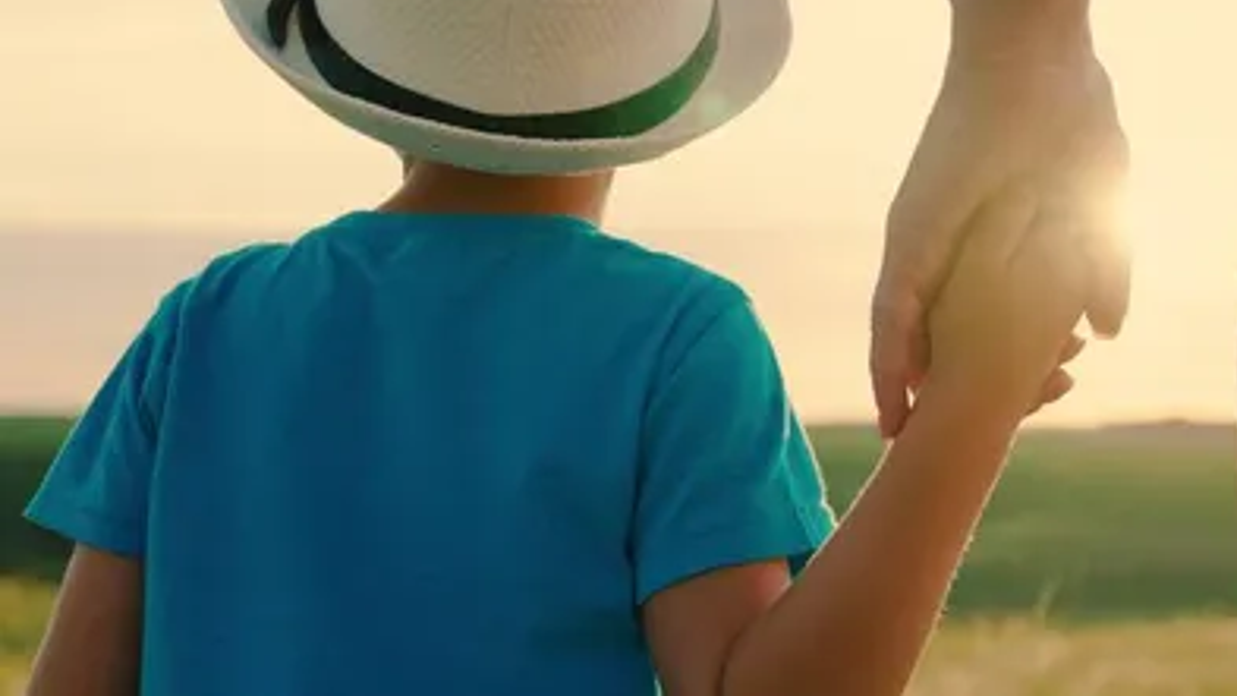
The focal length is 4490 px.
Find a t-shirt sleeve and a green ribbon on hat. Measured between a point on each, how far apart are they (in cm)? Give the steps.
T-shirt sleeve: at (725, 461), depth ~ 178.6 cm
Green ribbon on hat: at (461, 118), depth ~ 188.3 cm
Gap in the image plane ~ 18.0 cm
Depth gap = 188.3 - 178.6 = 9.7 cm
Straight-line distance = sqrt(gap in the image plane**2 + depth gap**2) = sqrt(18.0**2 + 9.7**2) = 20.4 cm
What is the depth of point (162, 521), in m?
1.848
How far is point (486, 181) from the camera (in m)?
1.878
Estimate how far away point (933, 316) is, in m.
1.637
